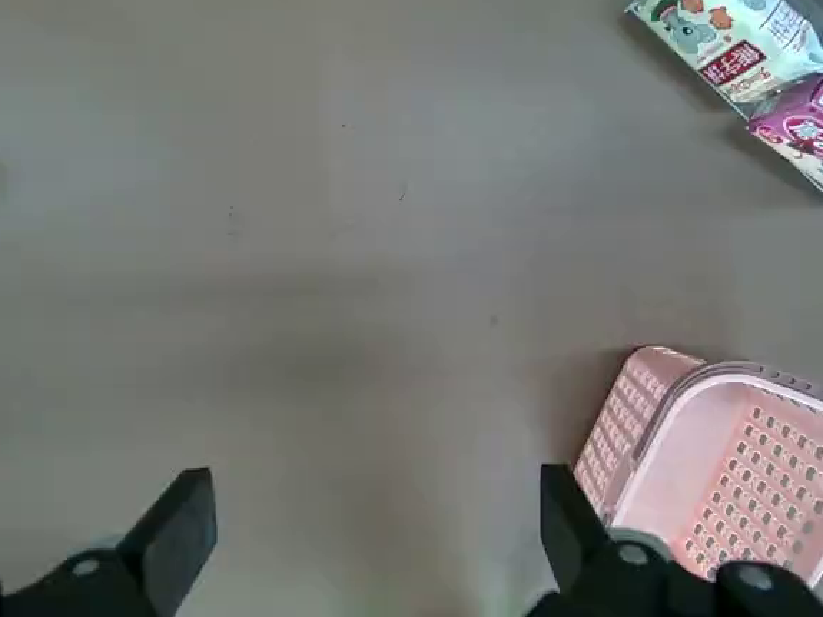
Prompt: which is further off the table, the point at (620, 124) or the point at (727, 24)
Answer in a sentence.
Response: It's the point at (727, 24).

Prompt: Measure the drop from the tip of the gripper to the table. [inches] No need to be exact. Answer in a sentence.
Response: I'd estimate 19in.

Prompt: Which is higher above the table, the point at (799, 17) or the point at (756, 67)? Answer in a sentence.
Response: The point at (799, 17) is higher.

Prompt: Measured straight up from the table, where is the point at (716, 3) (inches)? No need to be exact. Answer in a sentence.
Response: Its height is 4in.

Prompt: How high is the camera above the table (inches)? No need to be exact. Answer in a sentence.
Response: It's 25in up.

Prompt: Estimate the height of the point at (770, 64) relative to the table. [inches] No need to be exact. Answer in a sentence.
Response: It's 4in up.

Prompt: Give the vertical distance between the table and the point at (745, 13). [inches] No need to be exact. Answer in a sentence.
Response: Its height is 5in.

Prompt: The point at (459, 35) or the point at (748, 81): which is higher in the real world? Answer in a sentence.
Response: It's the point at (748, 81).

